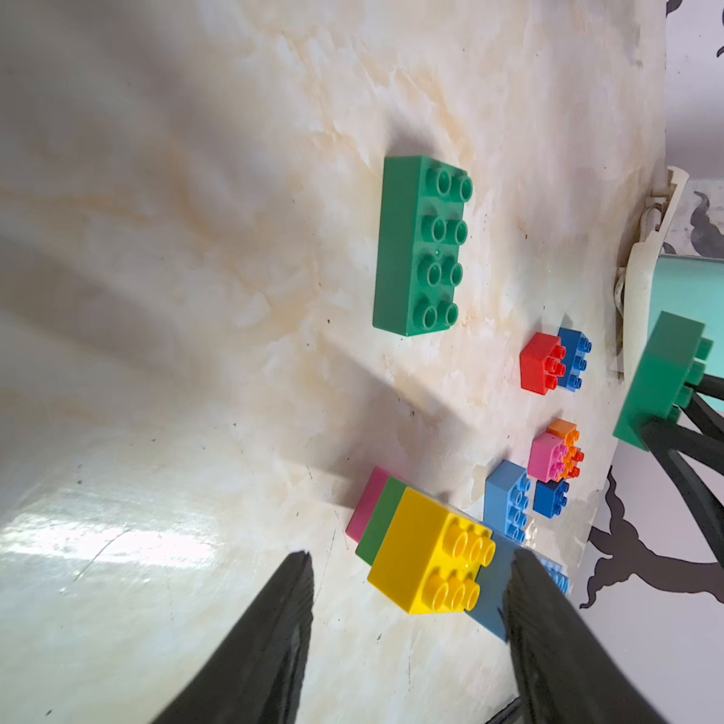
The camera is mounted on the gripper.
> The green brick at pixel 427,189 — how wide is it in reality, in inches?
1.4
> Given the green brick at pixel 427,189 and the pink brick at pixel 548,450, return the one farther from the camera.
pink brick
